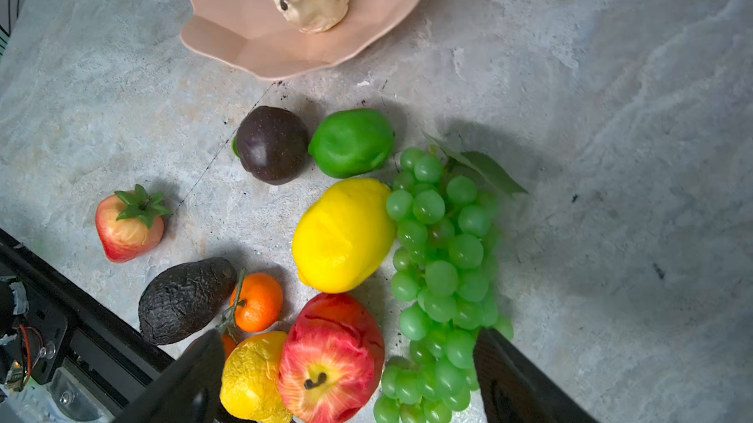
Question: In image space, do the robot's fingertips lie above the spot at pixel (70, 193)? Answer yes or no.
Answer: no

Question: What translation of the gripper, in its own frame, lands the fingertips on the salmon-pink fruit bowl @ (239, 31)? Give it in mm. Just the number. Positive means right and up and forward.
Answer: [-99, 79, 245]

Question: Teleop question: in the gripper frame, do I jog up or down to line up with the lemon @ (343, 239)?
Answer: down

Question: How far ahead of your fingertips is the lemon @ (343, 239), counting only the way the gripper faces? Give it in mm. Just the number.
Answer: 88

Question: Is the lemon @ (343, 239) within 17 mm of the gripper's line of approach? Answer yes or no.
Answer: no

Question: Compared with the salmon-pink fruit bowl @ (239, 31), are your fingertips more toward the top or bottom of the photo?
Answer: bottom

